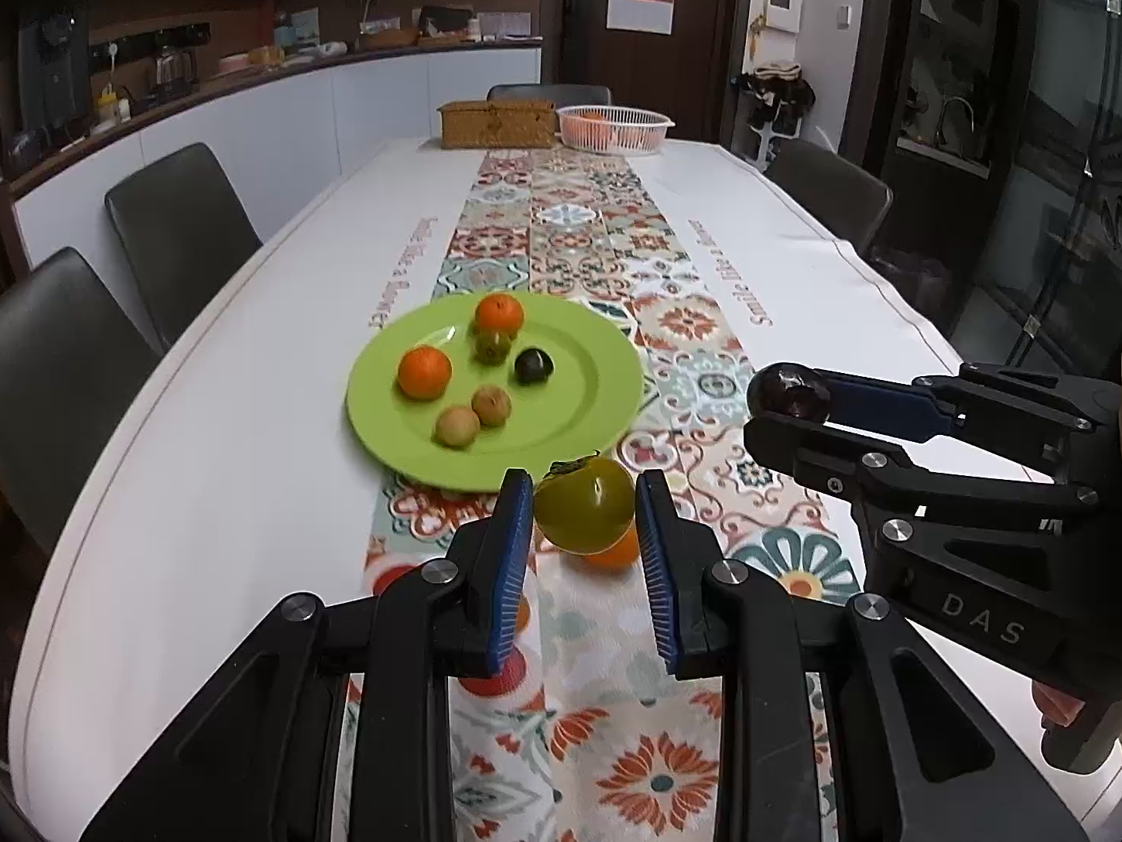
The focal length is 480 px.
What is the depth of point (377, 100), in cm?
164.7
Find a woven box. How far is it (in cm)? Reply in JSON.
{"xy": [470, 124], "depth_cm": 93.0}
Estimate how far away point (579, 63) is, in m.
2.039
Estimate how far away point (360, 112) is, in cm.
166.3
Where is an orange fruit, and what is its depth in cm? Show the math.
Location: (423, 371)
Edges: (415, 399), (432, 347)
Span in the image = √((432 - 415)² + (399 - 347)²) = 55 px
True span ≈ 3.9 cm
Depth = focal length · true span / span in the image = 480 · 3.9 / 55 = 34.0 cm
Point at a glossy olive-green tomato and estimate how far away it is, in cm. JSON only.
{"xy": [582, 501], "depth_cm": 12.1}
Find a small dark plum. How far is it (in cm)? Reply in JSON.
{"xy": [792, 389], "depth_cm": 14.7}
